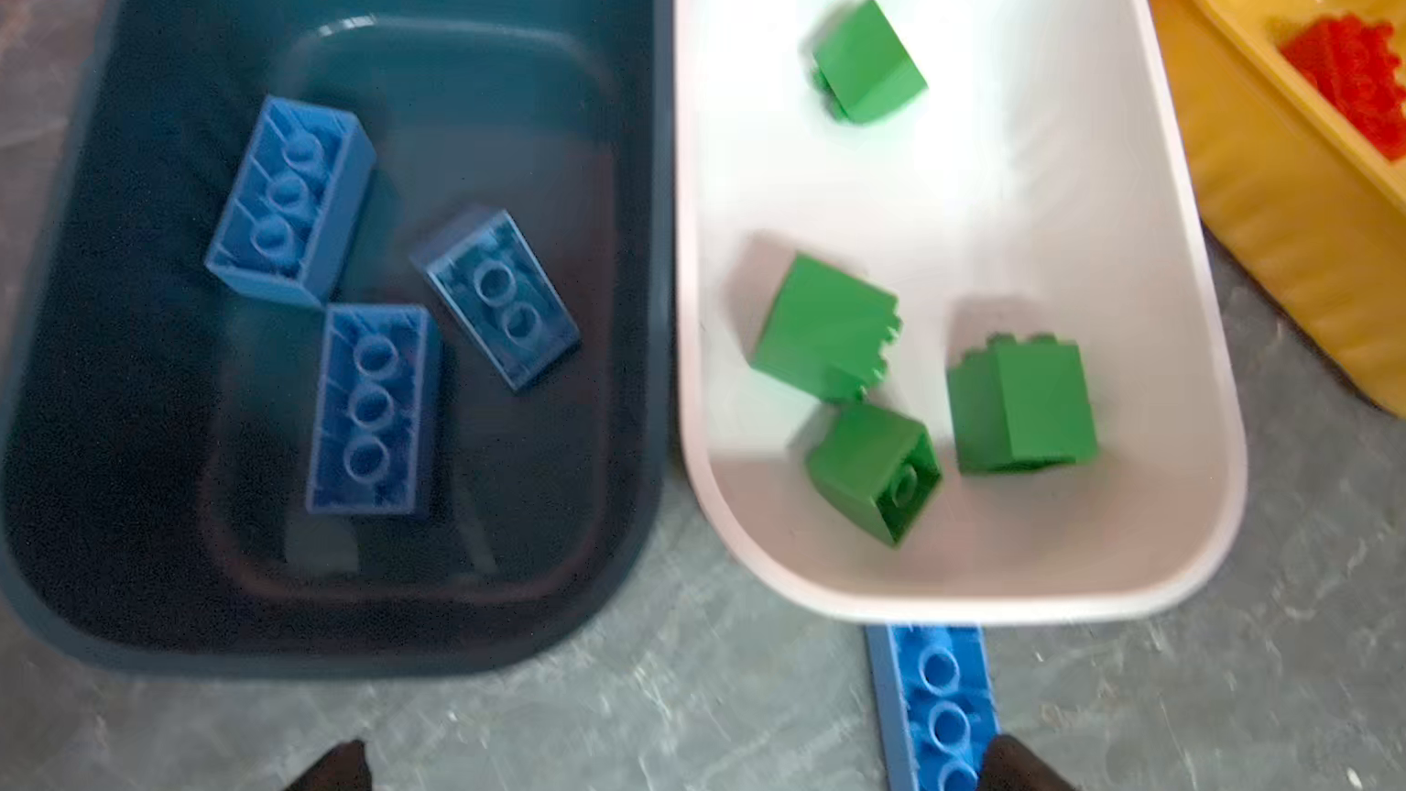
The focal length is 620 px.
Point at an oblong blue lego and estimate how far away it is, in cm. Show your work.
Position in the image: (371, 466)
Opposite edges: (366, 514), (387, 305)
Span in the image = sqrt((387 - 366)^2 + (514 - 305)^2) = 210 px
Actual span: about 6.5 cm
Distance = focal length * actual span / span in the image = 620 * 6.5 / 210 = 19.2 cm
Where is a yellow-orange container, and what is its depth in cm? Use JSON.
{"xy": [1275, 199], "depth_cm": 23.8}
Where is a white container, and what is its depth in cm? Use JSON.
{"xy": [1006, 203], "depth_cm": 26.2}
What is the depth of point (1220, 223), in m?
0.261
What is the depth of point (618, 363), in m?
0.226
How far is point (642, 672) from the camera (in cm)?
21.2
